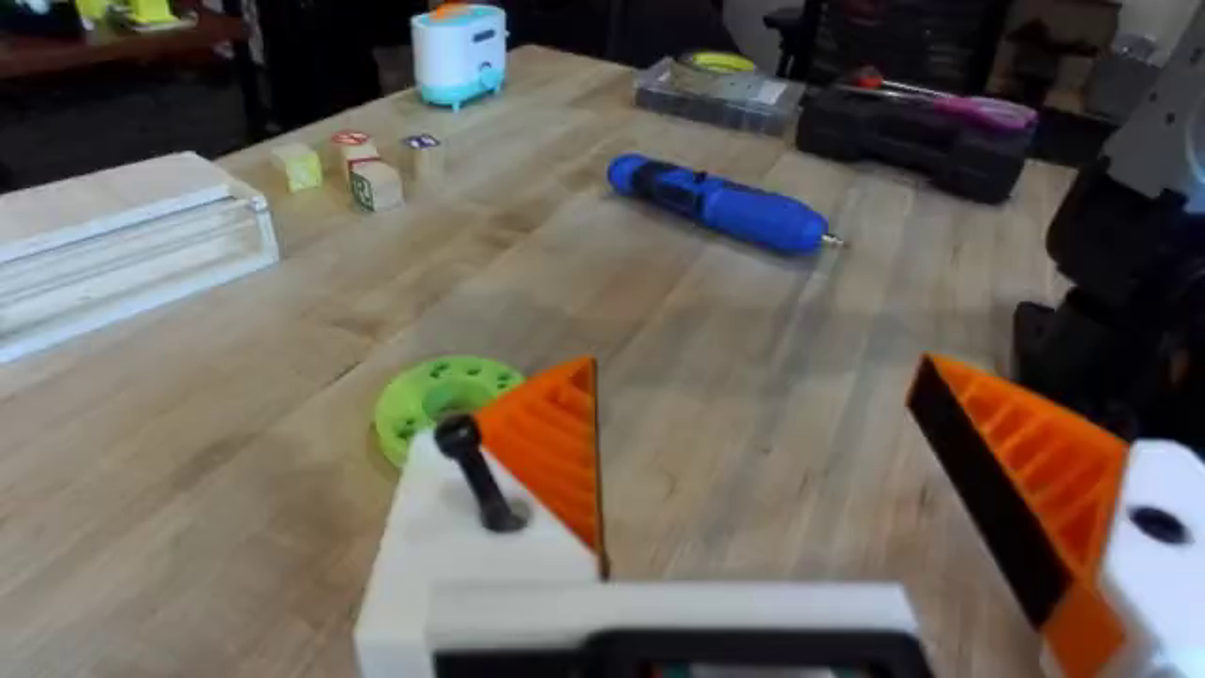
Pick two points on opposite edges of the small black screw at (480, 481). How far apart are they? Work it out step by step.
True span ≈ 2.5 cm
Endpoints: (448, 417), (506, 531)
Span in the image = √((506 - 448)² + (531 - 417)²) = 128 px
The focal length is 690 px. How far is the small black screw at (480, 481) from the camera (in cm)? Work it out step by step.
Distance = focal length · true span / span in the image = 690 · 2.5 / 128 = 13.5 cm
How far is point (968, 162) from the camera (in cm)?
69.7
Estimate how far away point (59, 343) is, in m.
0.42
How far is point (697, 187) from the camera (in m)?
0.60
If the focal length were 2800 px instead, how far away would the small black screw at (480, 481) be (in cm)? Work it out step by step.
Distance = focal length · true span / span in the image = 2800 · 2.5 / 128 = 54.7 cm
